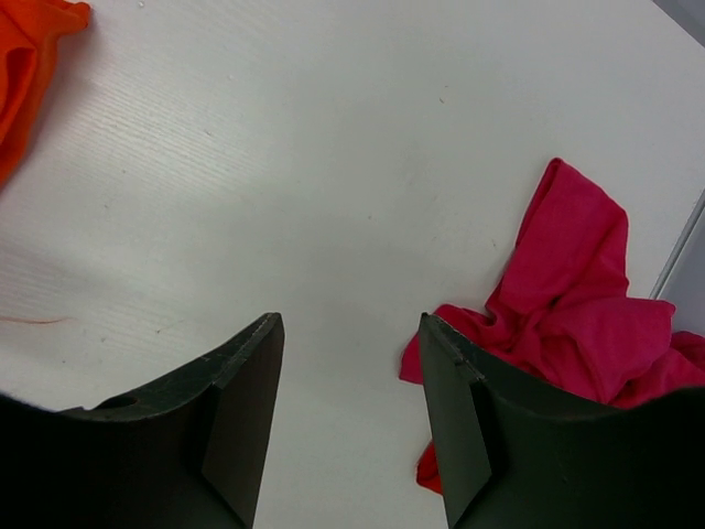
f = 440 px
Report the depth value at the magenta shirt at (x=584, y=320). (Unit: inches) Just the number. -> 12.2
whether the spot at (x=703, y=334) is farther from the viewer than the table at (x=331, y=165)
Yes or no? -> yes
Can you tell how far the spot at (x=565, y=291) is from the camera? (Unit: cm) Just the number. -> 36.1
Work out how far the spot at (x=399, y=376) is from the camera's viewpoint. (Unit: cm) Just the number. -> 35.2
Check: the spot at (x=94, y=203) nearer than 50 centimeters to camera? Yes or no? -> yes
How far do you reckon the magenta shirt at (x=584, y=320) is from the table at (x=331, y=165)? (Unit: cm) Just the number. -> 21.4
